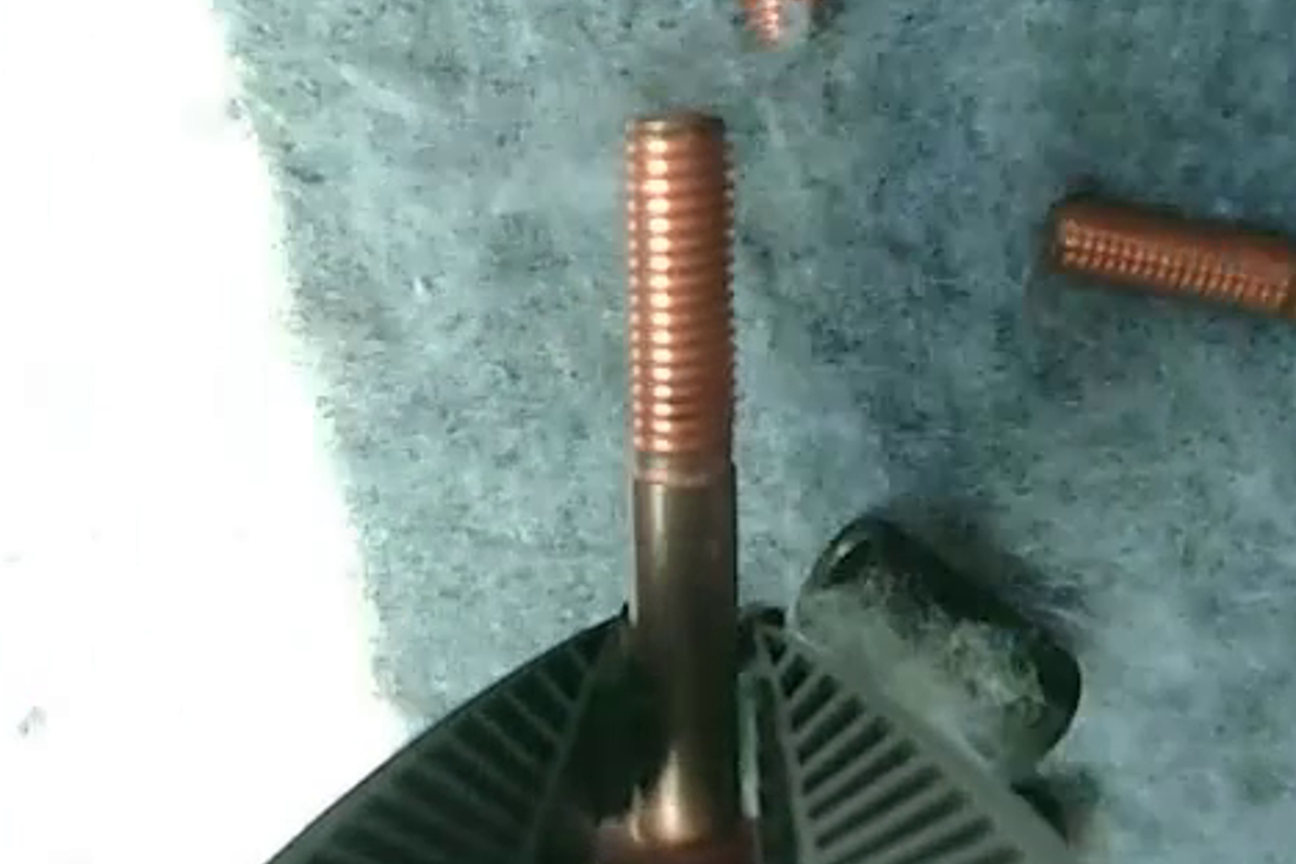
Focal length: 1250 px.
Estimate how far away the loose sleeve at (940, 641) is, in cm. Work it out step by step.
True size: about 3.9 cm
Endpoints: (820, 556), (1065, 731)
Size in the image = sqrt((1065 - 820)^2 + (731 - 556)^2) = 301 px
Distance from the camera = focal length * true size / size in the image = 1250 * 3.9 / 301 = 16.2 cm
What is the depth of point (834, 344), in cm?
15.7
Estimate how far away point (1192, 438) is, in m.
0.161
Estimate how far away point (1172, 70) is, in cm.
14.3
